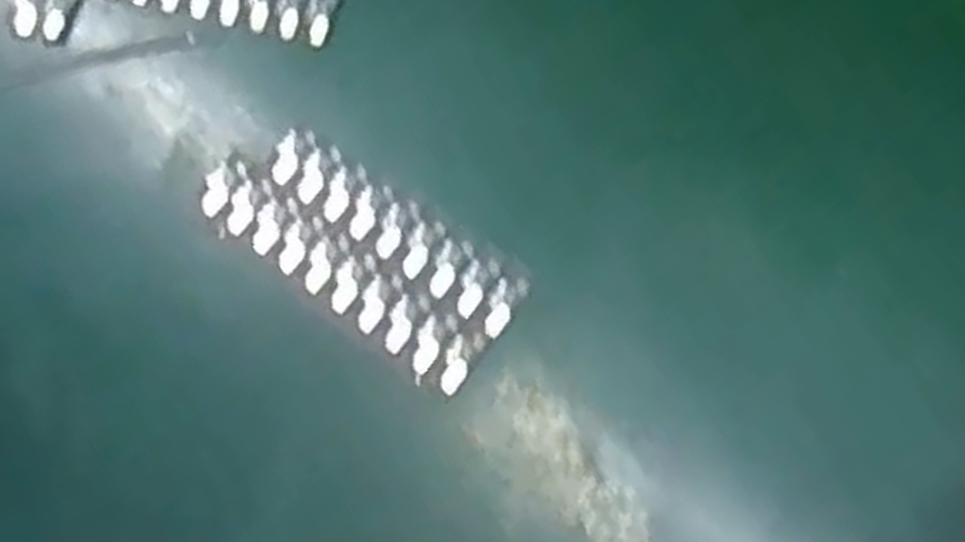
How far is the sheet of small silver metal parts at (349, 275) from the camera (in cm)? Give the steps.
Edge pixels: (229, 151), (491, 346)
Physical size ≈ 9.5 cm
Size in pixels = √((491 − 229)² + (346 − 151)²) = 327 px
Focal length ≈ 1100 px
Depth = focal length × physical size / size in pixels = 1100 × 9.5 / 327 = 32.0 cm
